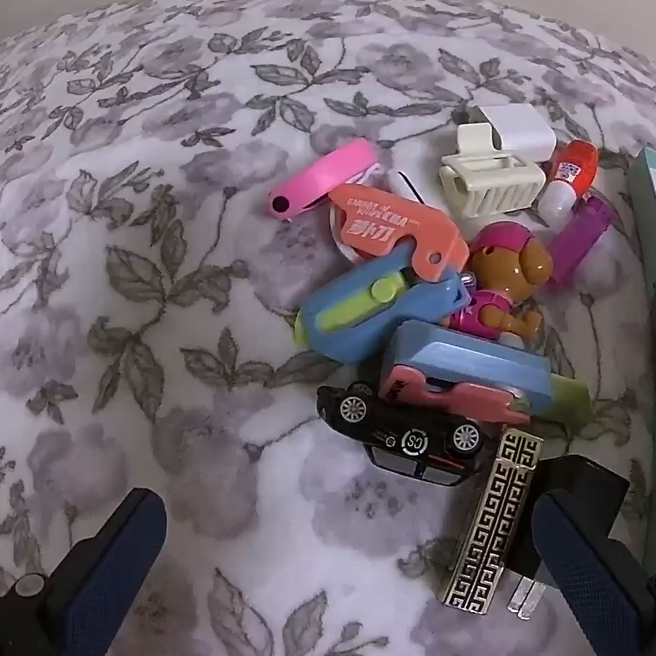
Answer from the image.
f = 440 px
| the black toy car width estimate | 0.026 meters. |
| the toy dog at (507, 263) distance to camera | 0.181 meters. |
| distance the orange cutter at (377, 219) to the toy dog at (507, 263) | 0.061 meters. |
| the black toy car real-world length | 0.065 meters. |
